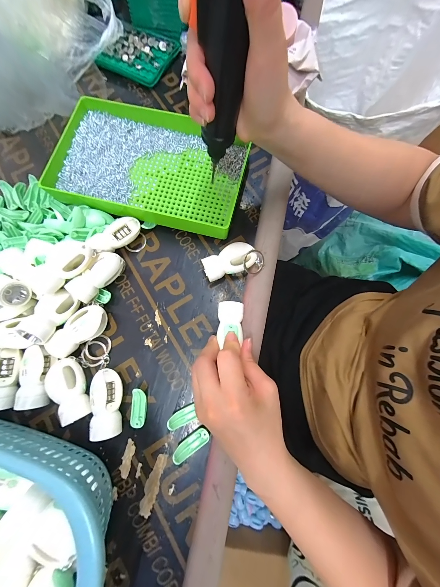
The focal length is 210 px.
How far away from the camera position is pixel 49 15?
30.5cm

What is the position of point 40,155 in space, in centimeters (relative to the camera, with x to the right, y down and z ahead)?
(-27.1, -20.8, 32.2)

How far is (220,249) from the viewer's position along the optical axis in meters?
0.285

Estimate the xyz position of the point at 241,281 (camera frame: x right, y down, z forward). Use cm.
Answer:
(2.8, -1.5, 27.5)

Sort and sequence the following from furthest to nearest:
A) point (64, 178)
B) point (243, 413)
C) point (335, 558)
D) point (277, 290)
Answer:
point (277, 290) > point (64, 178) > point (335, 558) > point (243, 413)

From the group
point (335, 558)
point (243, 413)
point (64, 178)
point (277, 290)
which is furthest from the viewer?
point (277, 290)

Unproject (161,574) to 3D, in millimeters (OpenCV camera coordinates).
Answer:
(-58, 276, 210)

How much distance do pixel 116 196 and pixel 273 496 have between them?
376 millimetres

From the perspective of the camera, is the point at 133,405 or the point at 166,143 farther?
the point at 166,143

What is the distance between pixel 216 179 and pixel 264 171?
7.4 centimetres

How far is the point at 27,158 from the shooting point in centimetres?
31.8

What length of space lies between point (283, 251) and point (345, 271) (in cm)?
26.1

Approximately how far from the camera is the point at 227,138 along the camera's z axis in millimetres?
211

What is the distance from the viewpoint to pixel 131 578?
0.690ft

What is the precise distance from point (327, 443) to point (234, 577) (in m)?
0.677

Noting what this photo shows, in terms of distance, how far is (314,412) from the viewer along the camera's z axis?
30.4cm

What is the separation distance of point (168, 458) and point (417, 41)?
0.808 m

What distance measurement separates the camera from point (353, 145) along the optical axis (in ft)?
0.738

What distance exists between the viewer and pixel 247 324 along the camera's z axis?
0.250 metres

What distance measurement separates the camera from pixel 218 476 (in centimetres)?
21.9

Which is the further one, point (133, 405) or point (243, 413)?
point (133, 405)

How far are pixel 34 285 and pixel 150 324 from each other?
13.0 centimetres

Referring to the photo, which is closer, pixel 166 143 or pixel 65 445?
pixel 65 445
